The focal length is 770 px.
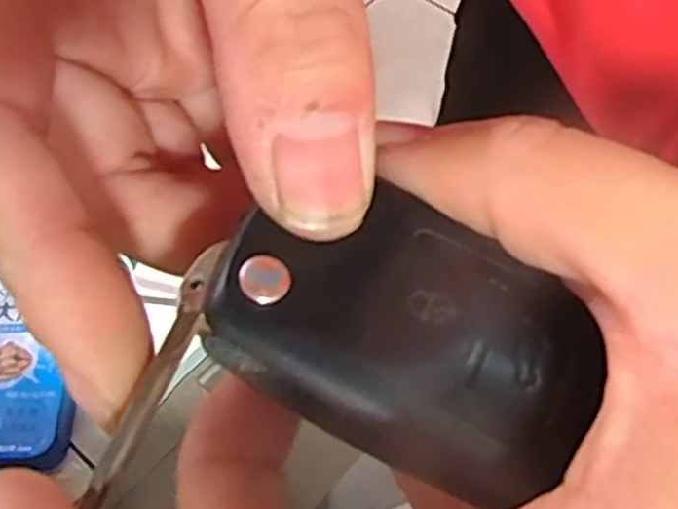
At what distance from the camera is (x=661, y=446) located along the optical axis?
2.96 inches

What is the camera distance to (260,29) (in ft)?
0.300

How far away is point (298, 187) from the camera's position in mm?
95

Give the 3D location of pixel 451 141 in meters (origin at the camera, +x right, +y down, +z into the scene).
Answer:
(0.015, -0.015, 0.103)

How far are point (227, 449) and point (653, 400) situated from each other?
0.179 feet

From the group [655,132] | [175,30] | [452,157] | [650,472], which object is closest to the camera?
[650,472]

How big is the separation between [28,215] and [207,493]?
43mm

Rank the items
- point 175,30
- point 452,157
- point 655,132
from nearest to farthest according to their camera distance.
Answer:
point 452,157
point 175,30
point 655,132

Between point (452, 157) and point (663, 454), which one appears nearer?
point (663, 454)

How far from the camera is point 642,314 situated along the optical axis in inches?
3.46

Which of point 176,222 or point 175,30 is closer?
point 176,222

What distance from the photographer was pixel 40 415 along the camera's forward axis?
0.355 metres

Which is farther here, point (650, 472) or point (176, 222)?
point (176, 222)

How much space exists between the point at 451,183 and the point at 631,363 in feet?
0.102

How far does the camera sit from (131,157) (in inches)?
4.63

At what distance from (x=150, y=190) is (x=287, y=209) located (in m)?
0.030

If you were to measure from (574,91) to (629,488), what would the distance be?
0.608 feet

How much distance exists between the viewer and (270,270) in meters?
0.096

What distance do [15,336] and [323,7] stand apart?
0.338 metres

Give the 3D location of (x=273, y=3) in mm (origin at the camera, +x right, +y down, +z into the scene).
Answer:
(-8, -30, 91)

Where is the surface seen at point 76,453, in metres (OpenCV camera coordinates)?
(-0.127, 0.097, 0.370)

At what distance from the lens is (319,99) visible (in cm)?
9.4

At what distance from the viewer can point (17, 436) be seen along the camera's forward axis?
13.78 inches
